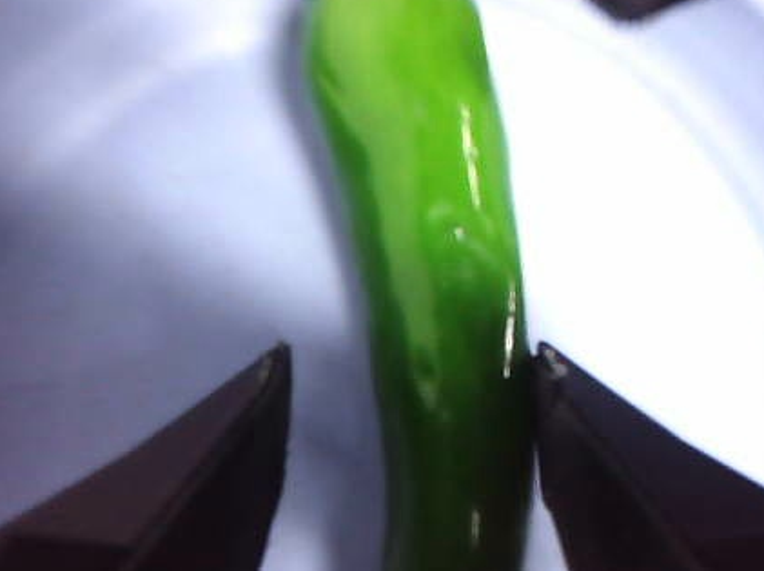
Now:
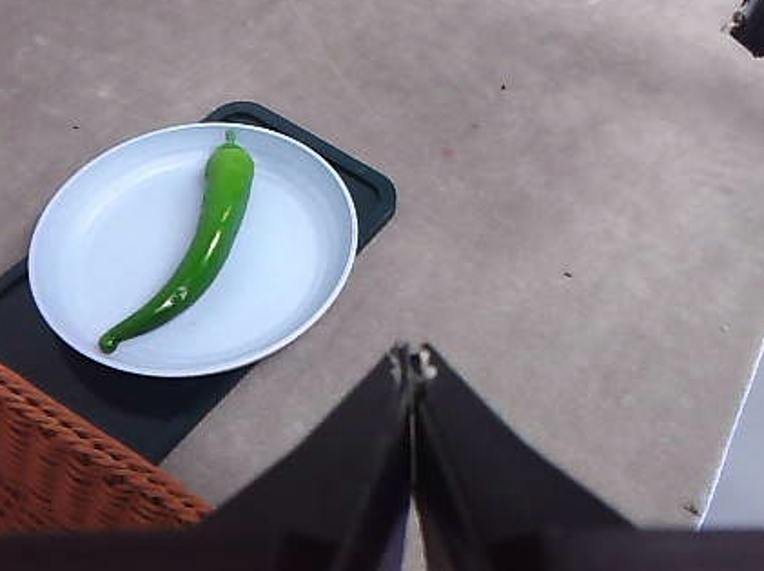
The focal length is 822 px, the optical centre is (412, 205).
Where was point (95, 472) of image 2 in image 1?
out of view
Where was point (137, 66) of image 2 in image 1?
out of view
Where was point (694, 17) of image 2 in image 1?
out of view
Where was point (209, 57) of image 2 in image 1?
out of view
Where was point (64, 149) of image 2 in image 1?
out of view
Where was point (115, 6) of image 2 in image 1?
out of view
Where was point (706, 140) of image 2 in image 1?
out of view
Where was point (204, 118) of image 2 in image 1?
out of view
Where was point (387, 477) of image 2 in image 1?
on the gripper
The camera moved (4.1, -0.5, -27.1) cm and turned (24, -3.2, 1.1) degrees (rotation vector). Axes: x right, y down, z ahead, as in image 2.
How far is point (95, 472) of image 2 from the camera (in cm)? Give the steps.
In image 1: out of view, so can't triangulate
Depth by eye: about 39.2 cm
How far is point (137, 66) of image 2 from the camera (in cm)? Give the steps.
In image 1: out of view, so can't triangulate
Depth by eye: about 66.0 cm
